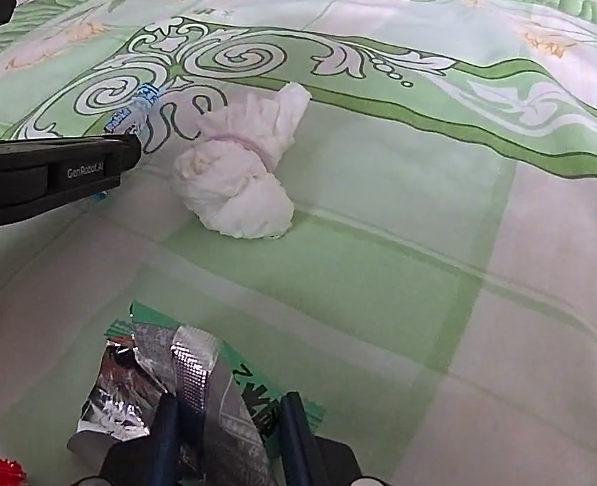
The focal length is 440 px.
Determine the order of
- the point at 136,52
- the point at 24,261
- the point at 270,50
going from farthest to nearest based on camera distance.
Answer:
1. the point at 136,52
2. the point at 270,50
3. the point at 24,261

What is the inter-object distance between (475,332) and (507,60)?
0.705 feet

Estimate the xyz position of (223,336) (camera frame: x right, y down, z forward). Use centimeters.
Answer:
(-2.6, 3.3, 15.0)

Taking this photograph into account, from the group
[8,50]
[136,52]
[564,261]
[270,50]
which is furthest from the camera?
[8,50]

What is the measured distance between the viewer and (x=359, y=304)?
0.15m

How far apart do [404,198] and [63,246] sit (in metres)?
0.15

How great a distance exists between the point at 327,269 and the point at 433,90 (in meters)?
0.15

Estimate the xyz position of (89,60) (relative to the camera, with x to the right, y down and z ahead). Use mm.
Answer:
(-175, -166, 333)

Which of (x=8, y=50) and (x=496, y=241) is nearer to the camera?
(x=496, y=241)

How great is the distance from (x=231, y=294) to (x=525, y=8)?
402mm

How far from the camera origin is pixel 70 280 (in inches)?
6.73

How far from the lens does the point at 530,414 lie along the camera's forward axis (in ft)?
0.39

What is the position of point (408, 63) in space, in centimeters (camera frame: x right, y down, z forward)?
(7.5, -11.9, 27.0)

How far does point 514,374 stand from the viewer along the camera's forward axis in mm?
129

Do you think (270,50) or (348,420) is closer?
(348,420)

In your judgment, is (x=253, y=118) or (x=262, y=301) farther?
(x=253, y=118)

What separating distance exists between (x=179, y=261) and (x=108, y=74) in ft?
0.71

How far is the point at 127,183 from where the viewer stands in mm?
210

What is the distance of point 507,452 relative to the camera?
0.369ft

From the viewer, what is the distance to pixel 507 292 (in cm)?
15.0

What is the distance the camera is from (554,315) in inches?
5.57

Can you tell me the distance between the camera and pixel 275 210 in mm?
173

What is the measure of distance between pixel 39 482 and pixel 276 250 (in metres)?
0.12
